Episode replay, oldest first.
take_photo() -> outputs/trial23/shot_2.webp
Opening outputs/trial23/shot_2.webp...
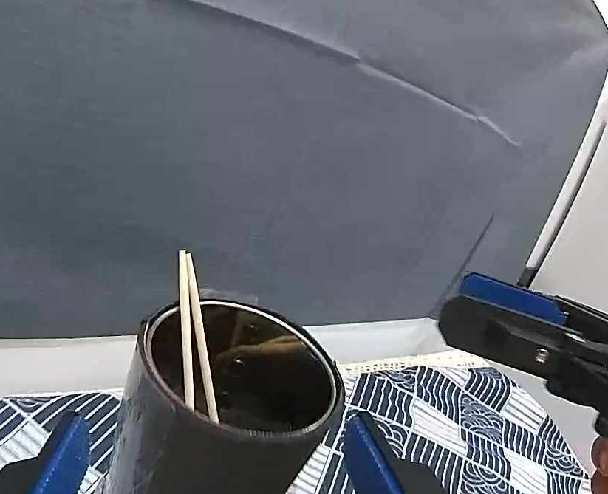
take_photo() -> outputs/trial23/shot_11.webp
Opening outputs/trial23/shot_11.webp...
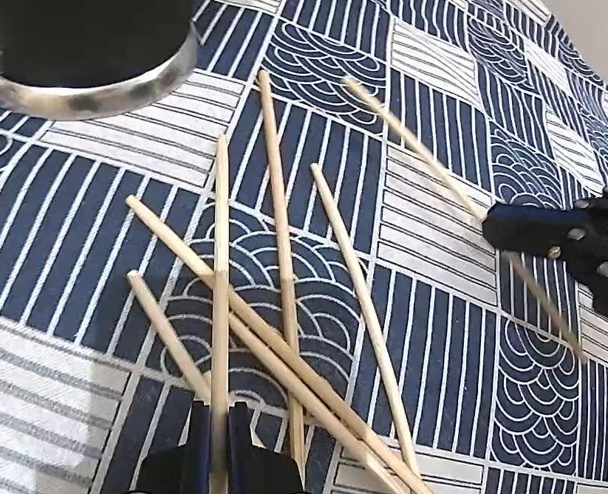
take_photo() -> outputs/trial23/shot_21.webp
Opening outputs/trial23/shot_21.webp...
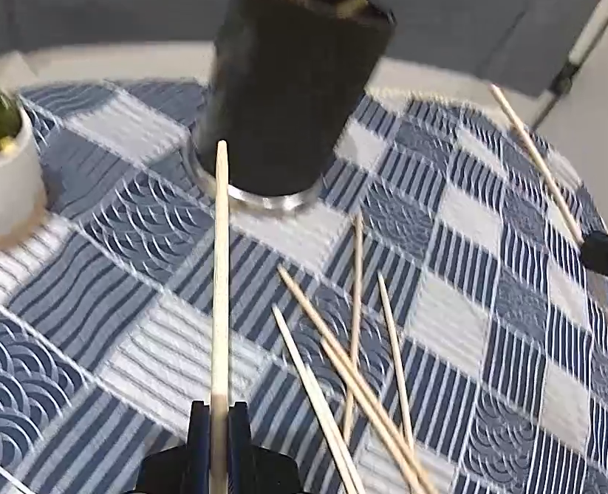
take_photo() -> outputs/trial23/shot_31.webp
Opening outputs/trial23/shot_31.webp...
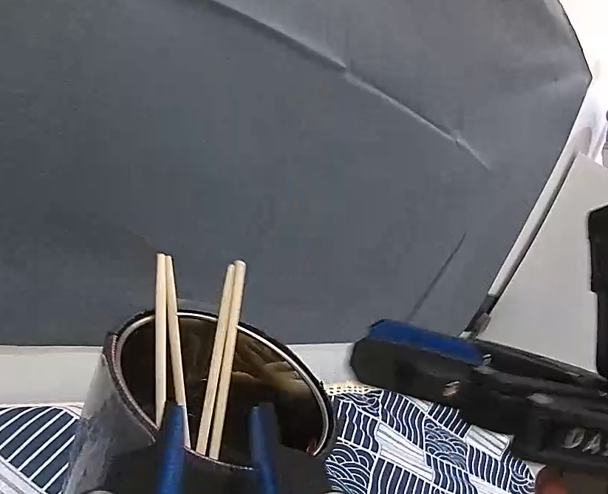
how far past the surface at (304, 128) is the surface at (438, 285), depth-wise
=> by 31.2 cm
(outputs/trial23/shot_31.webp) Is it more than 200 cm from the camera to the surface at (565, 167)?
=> nope
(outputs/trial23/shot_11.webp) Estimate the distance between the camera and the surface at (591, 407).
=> Close to 21.8 cm.
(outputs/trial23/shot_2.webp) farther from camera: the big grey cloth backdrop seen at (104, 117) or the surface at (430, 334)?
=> The surface at (430, 334) is farther.
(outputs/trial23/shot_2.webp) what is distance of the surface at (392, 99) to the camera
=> Its depth is about 43.8 cm.
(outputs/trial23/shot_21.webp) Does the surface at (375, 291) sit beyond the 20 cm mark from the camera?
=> yep
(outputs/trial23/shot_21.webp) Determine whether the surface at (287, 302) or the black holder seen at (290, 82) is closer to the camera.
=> the black holder seen at (290, 82)
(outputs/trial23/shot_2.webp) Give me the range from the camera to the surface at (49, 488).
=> I'd estimate 7.4 cm.
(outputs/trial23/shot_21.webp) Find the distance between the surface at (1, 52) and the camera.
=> 34.7 cm or so.
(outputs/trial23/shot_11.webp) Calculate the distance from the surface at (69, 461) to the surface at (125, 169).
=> Straight line: 11.2 cm.
